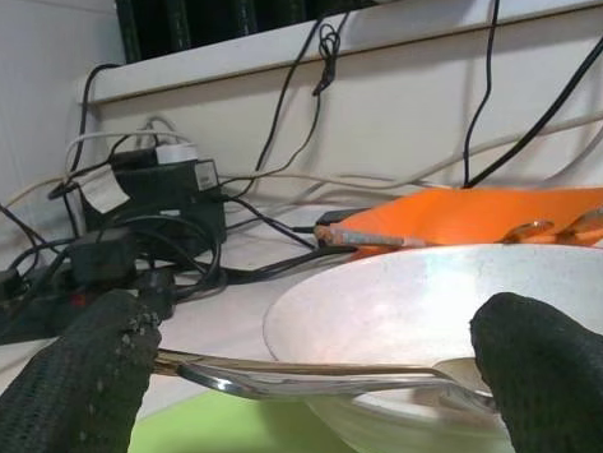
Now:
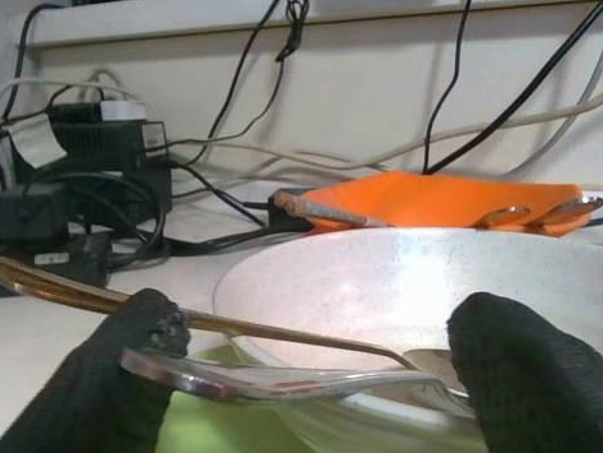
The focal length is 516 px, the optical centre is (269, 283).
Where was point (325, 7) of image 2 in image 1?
[356, 39]
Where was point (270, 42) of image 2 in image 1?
[307, 76]
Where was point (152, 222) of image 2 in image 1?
[209, 254]
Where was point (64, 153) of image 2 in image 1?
[127, 198]
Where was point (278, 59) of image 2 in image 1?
[315, 93]
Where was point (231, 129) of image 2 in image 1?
[276, 160]
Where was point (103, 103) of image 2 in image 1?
[159, 149]
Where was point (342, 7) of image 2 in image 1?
[372, 37]
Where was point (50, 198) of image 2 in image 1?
[119, 242]
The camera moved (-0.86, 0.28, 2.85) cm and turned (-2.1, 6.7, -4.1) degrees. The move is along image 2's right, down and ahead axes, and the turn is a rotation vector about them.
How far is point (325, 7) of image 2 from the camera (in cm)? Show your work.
Match in image 1: (356, 39)
Lens distortion: small
With the camera's turn undone = (356, 39) rotated by (2.1, -6.7, 4.1) degrees = (314, 24)
Disparity in y = 24 - 7 = 17 px
Pixels from centre = 24 - 283 = -259 px
Depth = (focal length × move down - pixels from centre × move ahead) / disparity = (516 × 0.28 - (-259) × 2.85) / 17 = (144.48 - (-738.15)) / 17 = 882.63 / 17 = 51.9 cm
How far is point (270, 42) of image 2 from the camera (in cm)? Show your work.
Match in image 1: (307, 76)
Lens distortion: small
With the camera's turn undone = (307, 76) rotated by (2.1, -6.7, 4.1) degrees = (262, 56)
Disparity in y = 56 - 42 = 14 px
Pixels from centre = 56 - 283 = -227 px
Depth = (focal length × move down - pixels from centre × move ahead) / disparity = (516 × 0.28 - (-227) × 2.85) / 14 = (144.48 - (-646.95)) / 14 = 791.43 / 14 = 56.5 cm
